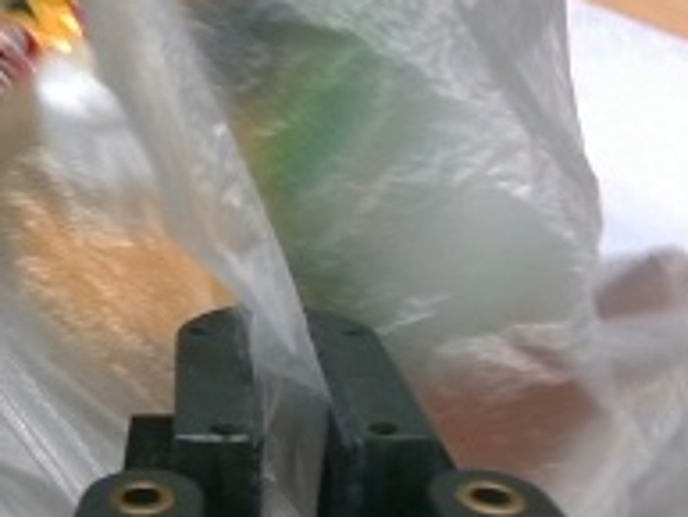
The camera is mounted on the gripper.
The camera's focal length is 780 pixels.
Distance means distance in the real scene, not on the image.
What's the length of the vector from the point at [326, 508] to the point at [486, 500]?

2.0 centimeters

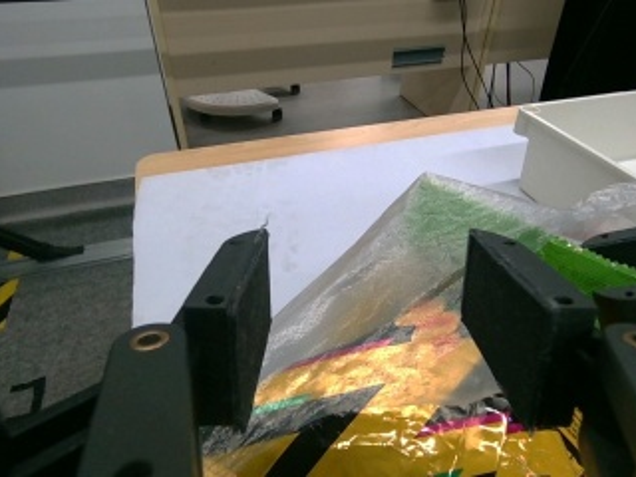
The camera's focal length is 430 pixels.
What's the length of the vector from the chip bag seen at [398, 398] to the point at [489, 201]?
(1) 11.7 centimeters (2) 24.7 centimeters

1

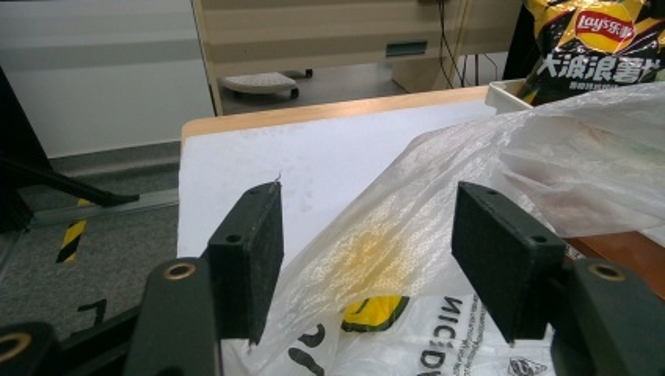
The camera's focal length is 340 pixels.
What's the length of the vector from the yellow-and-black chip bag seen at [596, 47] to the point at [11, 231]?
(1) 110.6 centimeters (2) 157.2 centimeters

2

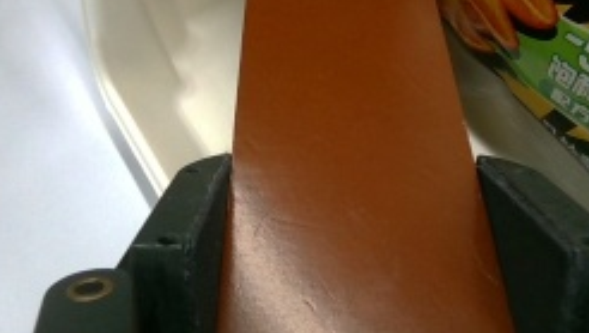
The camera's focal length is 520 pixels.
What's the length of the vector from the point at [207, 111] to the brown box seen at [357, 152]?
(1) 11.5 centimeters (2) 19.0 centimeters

1

